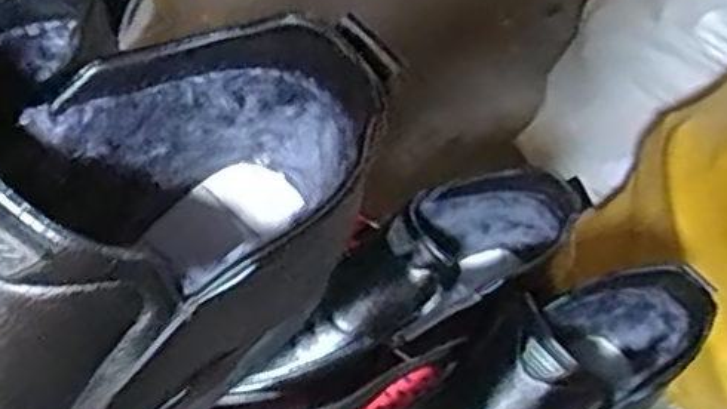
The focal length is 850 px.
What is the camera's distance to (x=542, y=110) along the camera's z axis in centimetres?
125.3

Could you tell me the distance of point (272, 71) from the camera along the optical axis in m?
0.29

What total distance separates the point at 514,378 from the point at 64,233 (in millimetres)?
362

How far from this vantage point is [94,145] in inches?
10.70

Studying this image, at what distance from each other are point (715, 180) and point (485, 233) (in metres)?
0.23

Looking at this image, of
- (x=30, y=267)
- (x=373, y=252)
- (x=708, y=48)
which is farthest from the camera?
(x=708, y=48)

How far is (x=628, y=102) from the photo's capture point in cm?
111.4

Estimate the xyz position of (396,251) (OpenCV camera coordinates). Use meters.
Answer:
(0.020, 0.030, 0.551)

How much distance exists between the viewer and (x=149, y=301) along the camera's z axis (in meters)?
0.23

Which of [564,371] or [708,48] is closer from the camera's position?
[564,371]

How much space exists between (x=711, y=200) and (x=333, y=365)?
365 mm

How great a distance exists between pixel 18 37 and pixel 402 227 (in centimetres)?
27.8

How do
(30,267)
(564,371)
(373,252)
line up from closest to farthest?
(30,267), (564,371), (373,252)

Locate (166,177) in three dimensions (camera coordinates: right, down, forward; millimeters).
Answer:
(-77, -11, 330)

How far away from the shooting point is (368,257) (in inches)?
22.07

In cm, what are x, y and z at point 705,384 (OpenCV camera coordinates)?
(29.2, 15.7, 77.8)

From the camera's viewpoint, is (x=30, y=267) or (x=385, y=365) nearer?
(x=30, y=267)

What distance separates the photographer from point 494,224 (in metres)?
0.65

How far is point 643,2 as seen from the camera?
3.716ft

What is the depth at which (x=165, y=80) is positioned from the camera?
0.896 feet

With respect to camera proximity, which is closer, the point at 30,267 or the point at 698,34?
the point at 30,267

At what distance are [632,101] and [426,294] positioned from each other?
0.65m
